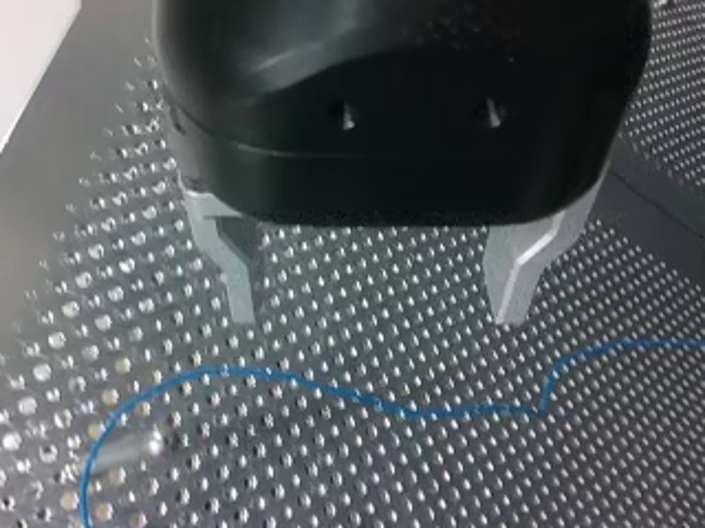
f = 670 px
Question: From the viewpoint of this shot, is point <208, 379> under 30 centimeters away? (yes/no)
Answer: No.

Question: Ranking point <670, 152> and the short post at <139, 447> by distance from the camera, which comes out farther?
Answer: point <670, 152>

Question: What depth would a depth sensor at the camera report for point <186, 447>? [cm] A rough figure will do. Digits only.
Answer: 40

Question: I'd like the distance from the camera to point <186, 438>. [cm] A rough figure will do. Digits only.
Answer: 41

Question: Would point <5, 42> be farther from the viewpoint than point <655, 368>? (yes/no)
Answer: No.

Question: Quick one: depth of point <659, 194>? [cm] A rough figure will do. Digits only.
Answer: 77

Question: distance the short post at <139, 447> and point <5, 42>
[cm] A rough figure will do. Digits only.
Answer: 27

